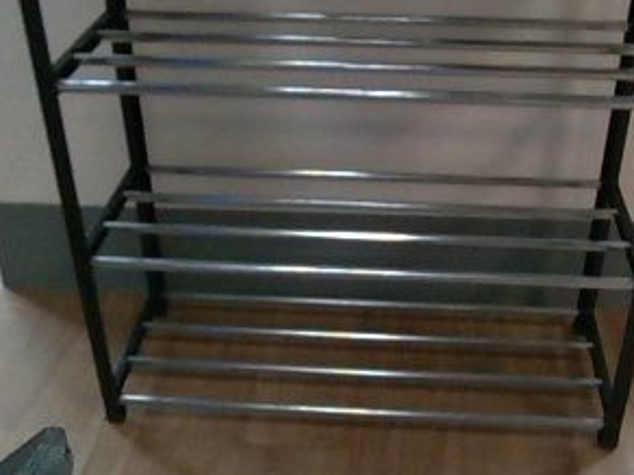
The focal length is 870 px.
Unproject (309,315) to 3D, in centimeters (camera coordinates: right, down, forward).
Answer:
(-0.8, 8.8, 97.1)

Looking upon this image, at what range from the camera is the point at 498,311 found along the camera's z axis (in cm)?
93.9

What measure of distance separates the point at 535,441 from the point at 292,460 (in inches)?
9.01

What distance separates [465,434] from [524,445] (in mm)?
55

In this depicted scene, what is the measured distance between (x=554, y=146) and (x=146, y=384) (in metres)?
0.487

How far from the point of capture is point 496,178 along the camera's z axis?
91.5 centimetres

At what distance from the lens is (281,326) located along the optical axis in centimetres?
95.7

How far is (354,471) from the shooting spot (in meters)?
0.777

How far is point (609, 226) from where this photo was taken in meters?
0.926

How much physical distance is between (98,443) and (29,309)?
24.7cm

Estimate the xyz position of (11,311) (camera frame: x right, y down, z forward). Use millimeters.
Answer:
(-348, 85, 1004)

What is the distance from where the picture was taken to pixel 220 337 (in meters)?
0.949

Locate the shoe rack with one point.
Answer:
(372, 94)

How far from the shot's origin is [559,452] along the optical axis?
78.5 cm

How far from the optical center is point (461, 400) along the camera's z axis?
85.2 cm
